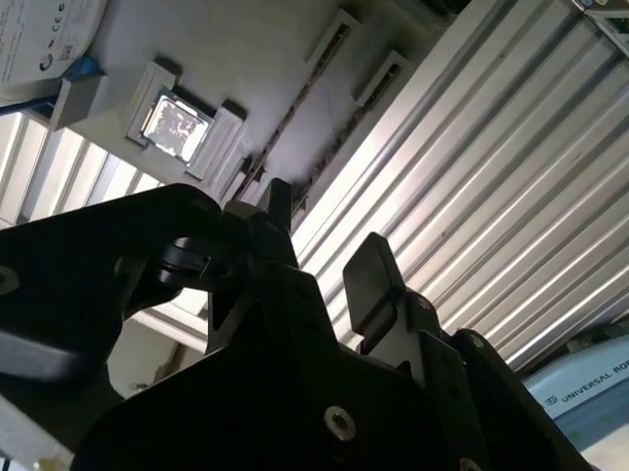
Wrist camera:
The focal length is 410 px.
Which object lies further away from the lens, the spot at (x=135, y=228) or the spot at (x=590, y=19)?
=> Probably the spot at (x=590, y=19).
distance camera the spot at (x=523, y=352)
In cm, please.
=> I'd estimate 36.9cm.
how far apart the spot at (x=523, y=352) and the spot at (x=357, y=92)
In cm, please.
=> Just about 28.0cm.
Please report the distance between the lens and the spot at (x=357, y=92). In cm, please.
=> The spot at (x=357, y=92) sits about 25.5cm away.
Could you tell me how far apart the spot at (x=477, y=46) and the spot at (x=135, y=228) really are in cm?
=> I'd say 24.1cm.
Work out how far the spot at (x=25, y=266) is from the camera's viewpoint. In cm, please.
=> Roughly 6.9cm.
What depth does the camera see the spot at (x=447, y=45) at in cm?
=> The depth is 24.8cm.
